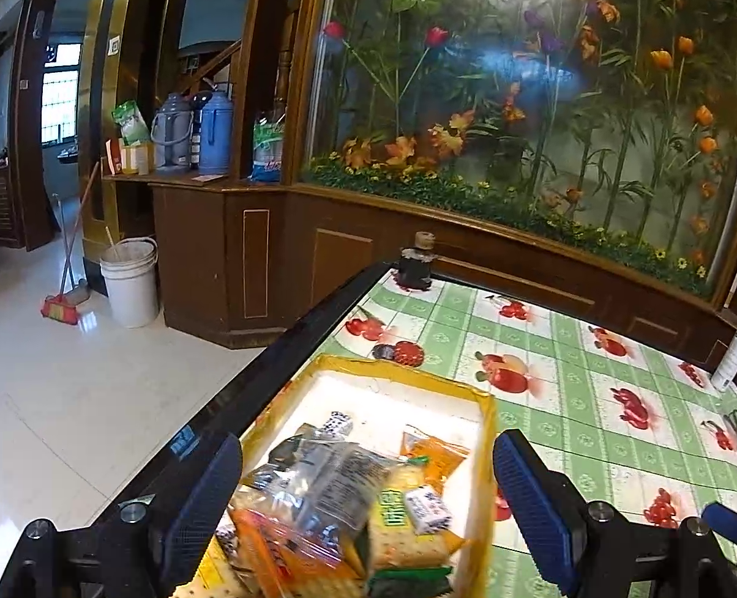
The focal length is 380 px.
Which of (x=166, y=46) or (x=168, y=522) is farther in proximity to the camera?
(x=166, y=46)

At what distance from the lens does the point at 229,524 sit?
7.49 inches

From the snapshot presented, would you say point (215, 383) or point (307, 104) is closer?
point (307, 104)

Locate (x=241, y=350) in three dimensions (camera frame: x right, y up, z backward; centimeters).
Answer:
(-57.6, -22.8, -163.4)

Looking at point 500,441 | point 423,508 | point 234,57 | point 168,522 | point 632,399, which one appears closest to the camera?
point 168,522

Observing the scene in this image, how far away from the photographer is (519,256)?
1.244m

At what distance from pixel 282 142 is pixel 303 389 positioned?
1231 mm

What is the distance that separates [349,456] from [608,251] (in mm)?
1338

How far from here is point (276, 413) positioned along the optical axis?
1.022 ft

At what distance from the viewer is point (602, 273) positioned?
1.165 metres

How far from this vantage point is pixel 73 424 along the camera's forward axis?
104.9cm

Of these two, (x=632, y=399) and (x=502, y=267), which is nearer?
(x=632, y=399)

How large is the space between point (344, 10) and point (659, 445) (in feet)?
5.160

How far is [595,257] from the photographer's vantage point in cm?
117.5

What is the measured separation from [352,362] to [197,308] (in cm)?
140.7

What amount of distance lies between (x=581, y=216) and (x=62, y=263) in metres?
3.262

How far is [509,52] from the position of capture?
1021mm

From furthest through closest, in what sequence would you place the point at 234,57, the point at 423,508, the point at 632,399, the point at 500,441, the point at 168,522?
the point at 234,57 > the point at 632,399 > the point at 423,508 > the point at 500,441 > the point at 168,522

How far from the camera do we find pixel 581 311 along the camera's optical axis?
1242 millimetres

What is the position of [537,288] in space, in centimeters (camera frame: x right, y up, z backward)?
(60.4, 4.7, -125.9)

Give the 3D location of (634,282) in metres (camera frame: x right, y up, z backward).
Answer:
(0.969, 0.082, -1.132)

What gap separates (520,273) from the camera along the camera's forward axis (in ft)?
4.153

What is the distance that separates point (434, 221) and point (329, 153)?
490 mm
